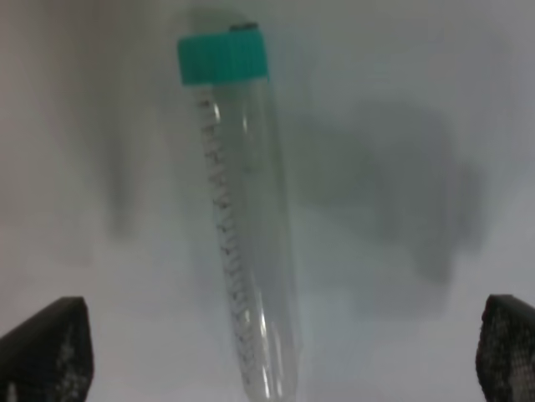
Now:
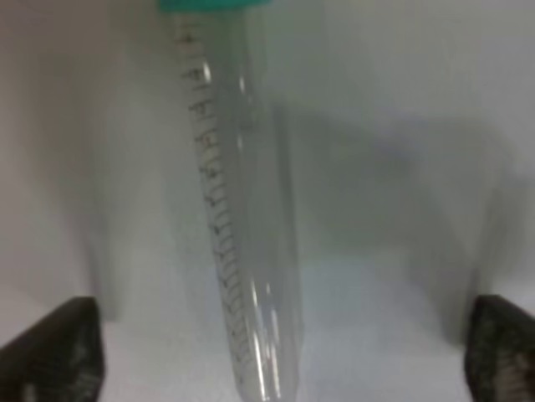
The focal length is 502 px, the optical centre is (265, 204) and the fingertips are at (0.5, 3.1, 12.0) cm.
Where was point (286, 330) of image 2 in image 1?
[286, 339]
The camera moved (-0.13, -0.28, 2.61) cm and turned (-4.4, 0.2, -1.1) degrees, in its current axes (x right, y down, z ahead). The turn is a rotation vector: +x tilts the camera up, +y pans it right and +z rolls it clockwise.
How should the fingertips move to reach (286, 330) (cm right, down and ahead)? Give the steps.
Match in image 1: (286, 339)
Lens distortion: small
Corrected for the turn = (286, 339) rotated by (4.4, -0.2, 1.1) degrees = (282, 299)
Shift in y = 299 - 330 = -31 px
Pixels from centre = 299 - 204 = 95 px
Depth = (focal length · move down - pixels from centre · move ahead) / shift = (502 · (-0.28) - 95 · 2.61) / (-31) = (-140.56 - 247.95) / (-31) = -388.51 / (-31) = 12.5 cm
Right of the camera = (x - centre x) · depth / focal length = (286 - 265) · 12.5 / 502 = 0.5 cm
Down from the camera = (y - centre y) · depth / focal length = (330 - 204) · 12.5 / 502 = 3.1 cm
Offset = (right, down, depth) - fingertips = (0.5, 3.1, 12.5) - (0.5, 3.1, 12.0) = (0.0, 0.0, 0.5) cm
Would the fingertips close on that exact spot? yes
